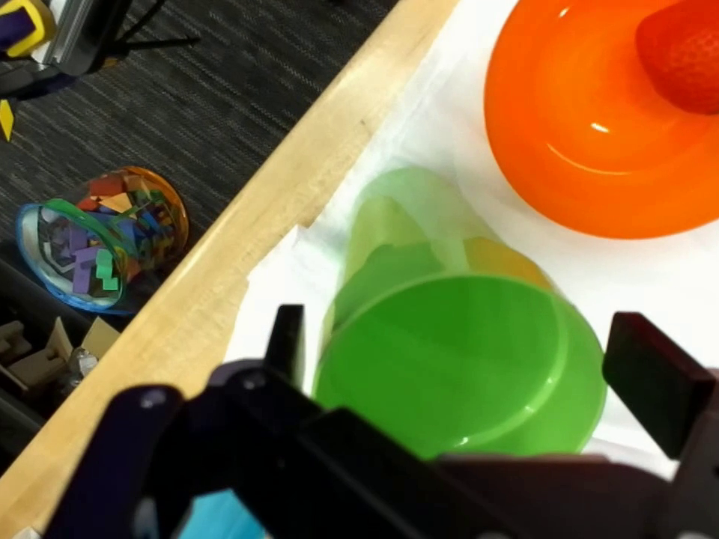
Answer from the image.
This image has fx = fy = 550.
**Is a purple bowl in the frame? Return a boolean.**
false

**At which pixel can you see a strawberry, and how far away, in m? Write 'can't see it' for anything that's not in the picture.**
(705, 60), 0.20m

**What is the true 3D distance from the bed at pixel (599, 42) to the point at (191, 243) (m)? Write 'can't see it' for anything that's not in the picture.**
can't see it

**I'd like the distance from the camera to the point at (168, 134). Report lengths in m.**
1.34m

